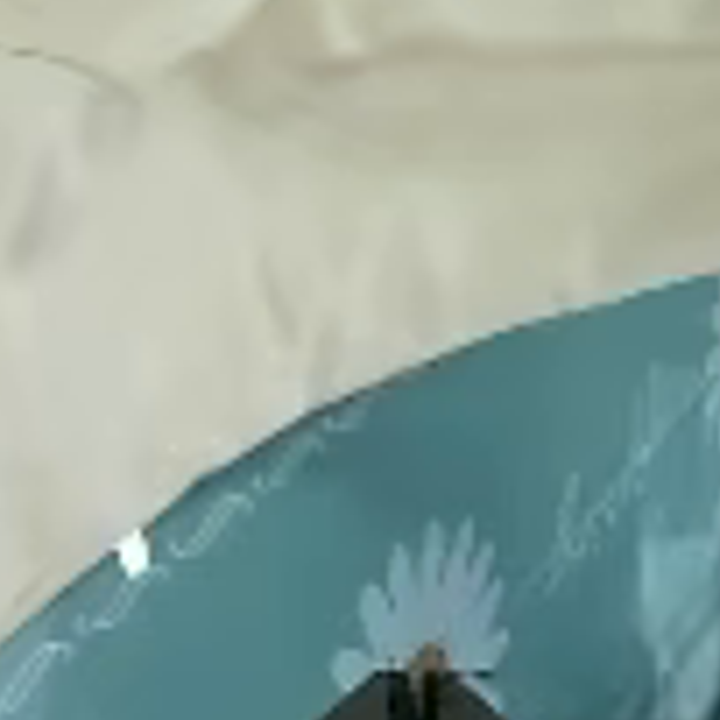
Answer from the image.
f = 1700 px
Prompt: In this image, is point (328,427) over 100 cm away from the camera?
Response: No

Prompt: In this image, is point (314,271) over 20 cm away from the camera?
Response: Yes

Prompt: In this image, is point (137,116) over 67 cm away from the camera?
Response: No

Prompt: In this image, is point (328,151) over 70 cm away from the camera?
Response: No

Prompt: In this image, is point (638,483) over 40 cm away from the camera?
Response: Yes

Prompt: In this image, is point (645,610) over 140 cm away from the camera?
Response: No

Prompt: How far from the camera would you say point (674,434) is (centimeters)?
Response: 69.5 cm, roughly.

